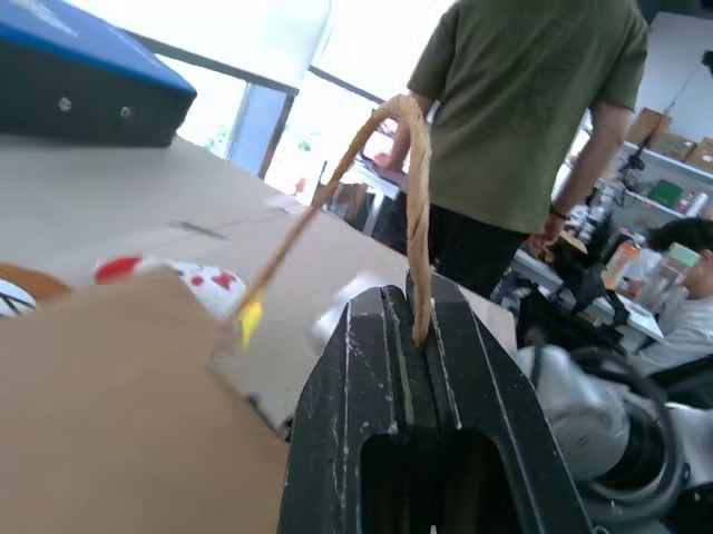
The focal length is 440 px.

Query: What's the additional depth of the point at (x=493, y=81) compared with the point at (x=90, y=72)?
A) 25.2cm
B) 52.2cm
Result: B
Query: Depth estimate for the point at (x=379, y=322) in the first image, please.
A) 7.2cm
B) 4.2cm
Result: A
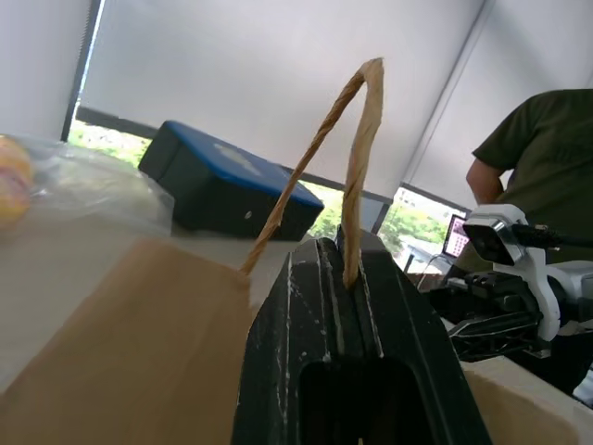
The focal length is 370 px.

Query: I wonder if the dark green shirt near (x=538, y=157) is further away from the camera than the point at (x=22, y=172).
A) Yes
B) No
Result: A
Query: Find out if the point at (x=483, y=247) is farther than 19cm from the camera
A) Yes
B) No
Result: A
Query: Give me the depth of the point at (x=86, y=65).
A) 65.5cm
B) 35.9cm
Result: A
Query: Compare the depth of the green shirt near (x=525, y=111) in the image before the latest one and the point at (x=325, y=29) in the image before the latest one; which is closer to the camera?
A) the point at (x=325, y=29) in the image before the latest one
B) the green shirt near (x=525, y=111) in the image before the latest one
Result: B
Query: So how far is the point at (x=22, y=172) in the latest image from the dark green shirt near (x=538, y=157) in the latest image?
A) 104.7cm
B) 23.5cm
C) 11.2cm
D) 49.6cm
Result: A
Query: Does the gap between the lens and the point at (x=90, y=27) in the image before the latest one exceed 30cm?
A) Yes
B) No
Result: A
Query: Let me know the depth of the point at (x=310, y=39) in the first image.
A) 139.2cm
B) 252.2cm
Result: A
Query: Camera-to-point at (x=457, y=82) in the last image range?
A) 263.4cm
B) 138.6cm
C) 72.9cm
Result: B
